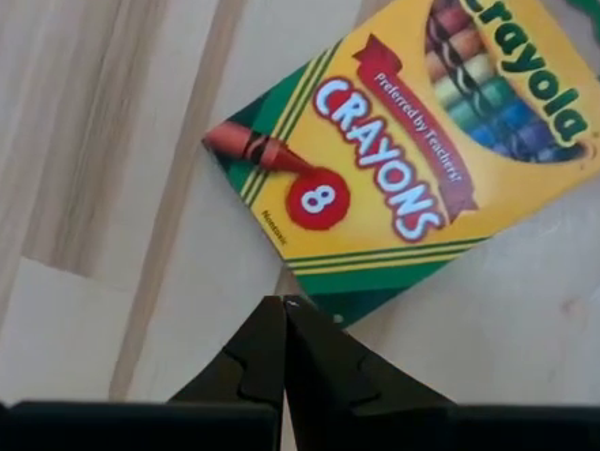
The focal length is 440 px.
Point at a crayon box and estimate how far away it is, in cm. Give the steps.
Pixel: (449, 117)
Edge pixels: (369, 21), (508, 225)
Span in the image = sqrt((508 - 369)**2 + (225 - 21)**2) = 247 px
True span ~ 6.9 cm
Depth = focal length * true span / span in the image = 440 * 6.9 / 247 = 12.3 cm
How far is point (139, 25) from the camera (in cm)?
14.4
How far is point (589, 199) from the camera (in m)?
0.128
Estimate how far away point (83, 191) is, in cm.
14.9
